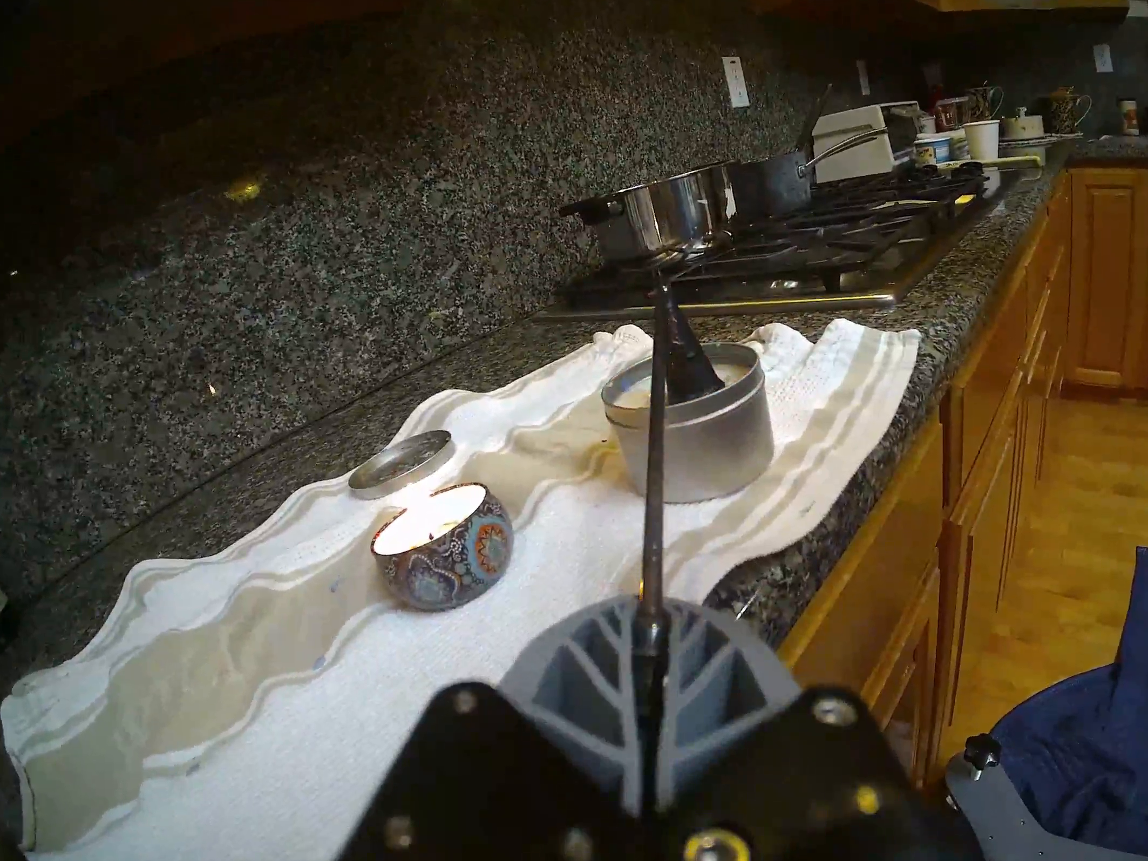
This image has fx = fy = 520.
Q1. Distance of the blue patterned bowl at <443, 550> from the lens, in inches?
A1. roughly 8.3 inches

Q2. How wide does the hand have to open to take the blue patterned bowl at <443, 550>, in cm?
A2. roughly 5.8 centimetres

